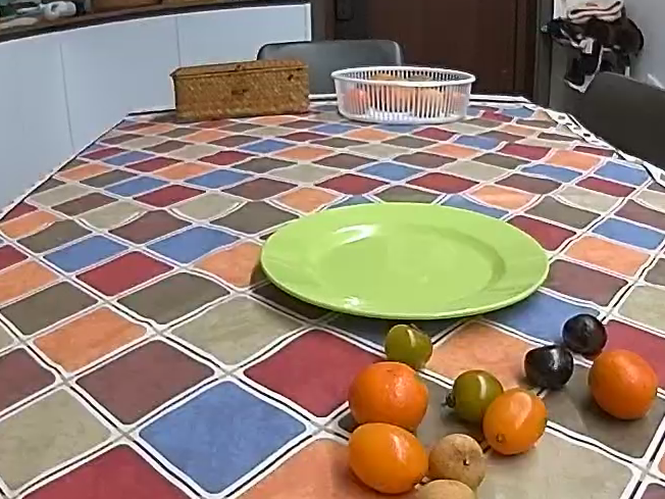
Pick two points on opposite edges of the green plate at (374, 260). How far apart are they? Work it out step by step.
Real span ≈ 21.6 cm
Edge pixels: (261, 256), (548, 266)
Apparent span = sqrt((548 - 261)^2 + (266 - 256)^2) = 287 px
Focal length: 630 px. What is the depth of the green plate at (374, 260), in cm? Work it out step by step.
Depth = focal length * real span / apparent span = 630 * 21.6 / 287 = 47.4 cm
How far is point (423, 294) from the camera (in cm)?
44.3
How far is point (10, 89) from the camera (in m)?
1.518
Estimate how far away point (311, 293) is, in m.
0.415
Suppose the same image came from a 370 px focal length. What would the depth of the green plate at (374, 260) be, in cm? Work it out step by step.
Depth = focal length * real span / apparent span = 370 * 21.6 / 287 = 27.8 cm
